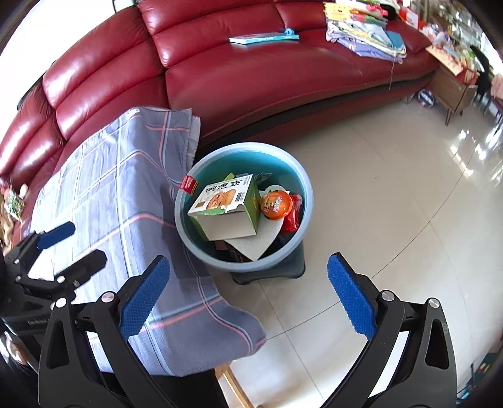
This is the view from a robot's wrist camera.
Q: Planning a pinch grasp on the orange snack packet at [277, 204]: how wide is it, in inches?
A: approximately 2.2 in
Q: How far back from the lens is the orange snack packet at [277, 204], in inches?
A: approximately 11.9 in
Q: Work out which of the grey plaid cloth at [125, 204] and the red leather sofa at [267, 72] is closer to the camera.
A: the grey plaid cloth
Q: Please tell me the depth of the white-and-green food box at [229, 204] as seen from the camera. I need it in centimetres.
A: approximately 27.1 cm
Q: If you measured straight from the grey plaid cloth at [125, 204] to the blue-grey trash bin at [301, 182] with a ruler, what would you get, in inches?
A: approximately 11.8 in
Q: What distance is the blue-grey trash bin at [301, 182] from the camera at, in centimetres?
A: approximately 30.9 cm
